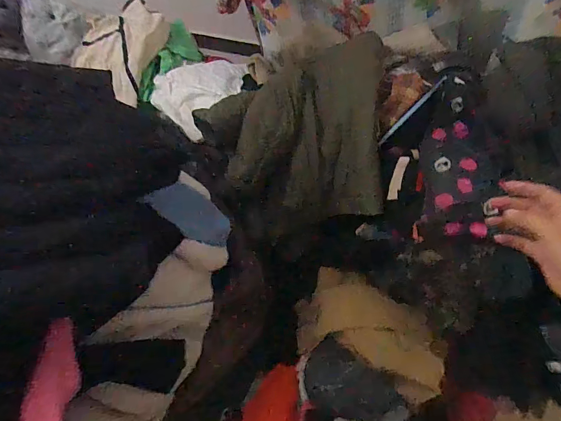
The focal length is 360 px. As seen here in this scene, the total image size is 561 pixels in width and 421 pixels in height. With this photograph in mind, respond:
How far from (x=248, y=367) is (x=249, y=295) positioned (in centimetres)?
23.9

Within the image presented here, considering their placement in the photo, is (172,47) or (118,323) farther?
(172,47)

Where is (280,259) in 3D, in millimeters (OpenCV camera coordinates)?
(1, 174, 1295)

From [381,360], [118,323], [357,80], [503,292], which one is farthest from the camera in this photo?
[381,360]

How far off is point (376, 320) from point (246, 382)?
0.496 metres

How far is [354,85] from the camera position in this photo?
3.705ft

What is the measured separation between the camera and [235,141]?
114.6cm

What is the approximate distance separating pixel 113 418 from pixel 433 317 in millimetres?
956

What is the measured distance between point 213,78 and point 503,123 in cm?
90.9

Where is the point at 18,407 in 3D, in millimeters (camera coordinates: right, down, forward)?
(-337, 256, 508)

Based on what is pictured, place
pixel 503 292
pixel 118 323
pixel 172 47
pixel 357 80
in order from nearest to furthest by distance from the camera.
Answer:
1. pixel 118 323
2. pixel 503 292
3. pixel 357 80
4. pixel 172 47

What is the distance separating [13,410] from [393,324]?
107.6 centimetres

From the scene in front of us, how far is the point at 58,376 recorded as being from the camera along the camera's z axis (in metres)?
0.553

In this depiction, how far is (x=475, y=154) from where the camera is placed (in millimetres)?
939

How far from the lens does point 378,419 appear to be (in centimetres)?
107.3

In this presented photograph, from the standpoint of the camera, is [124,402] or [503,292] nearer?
[124,402]

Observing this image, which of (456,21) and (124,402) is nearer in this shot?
(124,402)

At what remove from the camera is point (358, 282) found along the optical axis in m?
1.319

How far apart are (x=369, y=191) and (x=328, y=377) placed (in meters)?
0.593

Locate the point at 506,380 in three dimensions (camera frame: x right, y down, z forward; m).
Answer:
(0.645, 0.483, 0.981)

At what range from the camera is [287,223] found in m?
1.277

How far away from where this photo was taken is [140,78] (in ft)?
4.347

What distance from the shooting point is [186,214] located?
73.9cm
